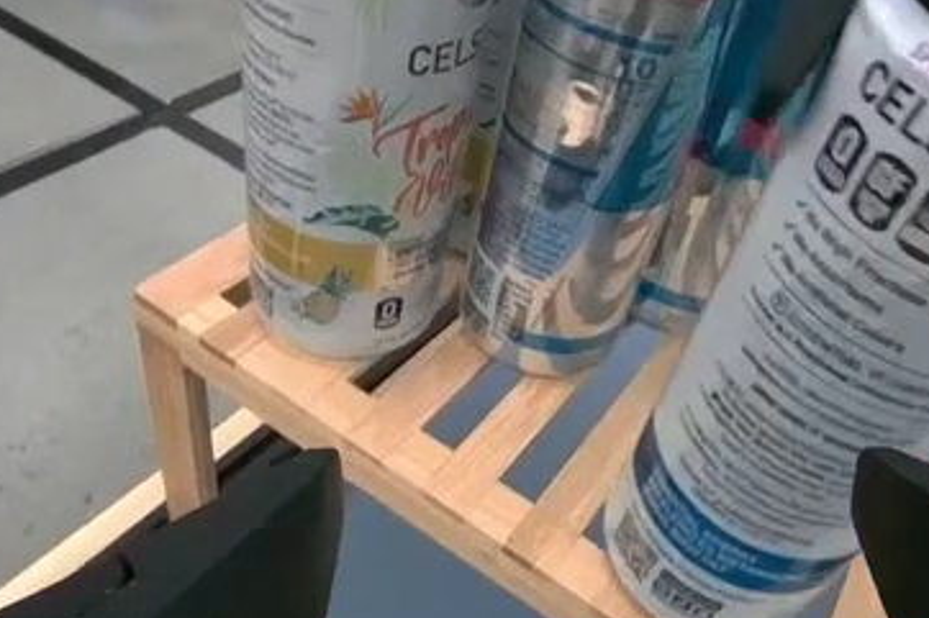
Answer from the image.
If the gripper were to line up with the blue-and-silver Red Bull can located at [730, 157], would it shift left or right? The blue-and-silver Red Bull can located at [730, 157] lies to the gripper's right.
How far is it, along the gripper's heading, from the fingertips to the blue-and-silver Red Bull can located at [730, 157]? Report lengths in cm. Looking down the gripper's axis, the fingertips are behind the blue-and-silver Red Bull can located at [730, 157] by 15 centimetres.
